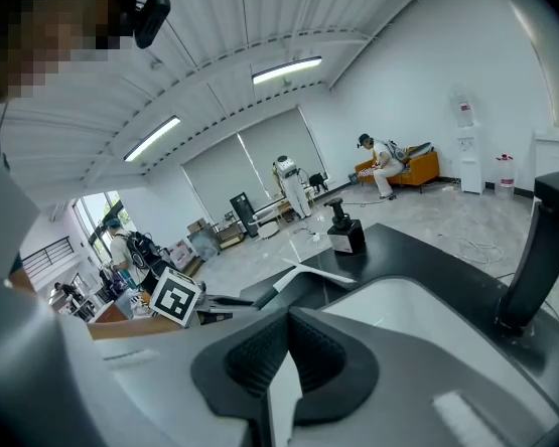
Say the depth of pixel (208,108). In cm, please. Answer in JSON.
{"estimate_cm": 256.3}
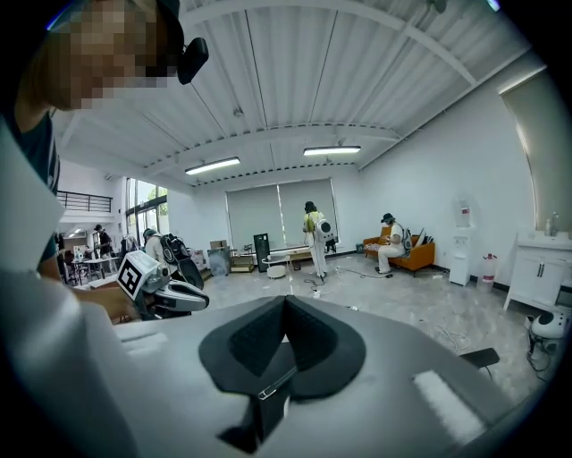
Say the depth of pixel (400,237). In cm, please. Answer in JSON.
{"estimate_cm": 210.6}
